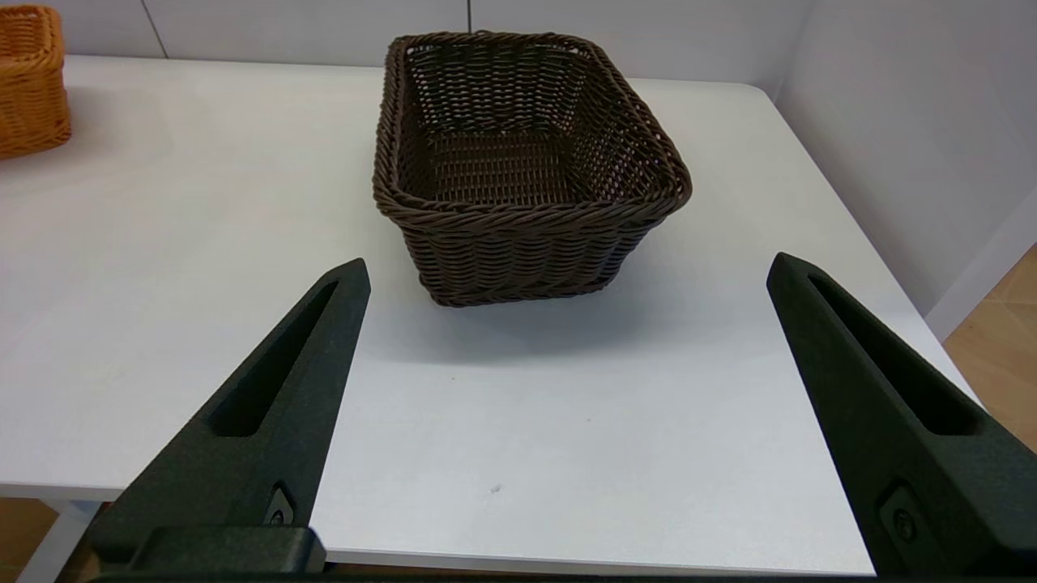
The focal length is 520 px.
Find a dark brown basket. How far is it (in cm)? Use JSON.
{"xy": [531, 172], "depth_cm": 50.0}
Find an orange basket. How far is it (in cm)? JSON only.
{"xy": [34, 102], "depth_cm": 49.7}
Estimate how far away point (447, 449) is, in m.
0.29
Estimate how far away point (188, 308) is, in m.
0.37
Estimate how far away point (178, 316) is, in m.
0.36
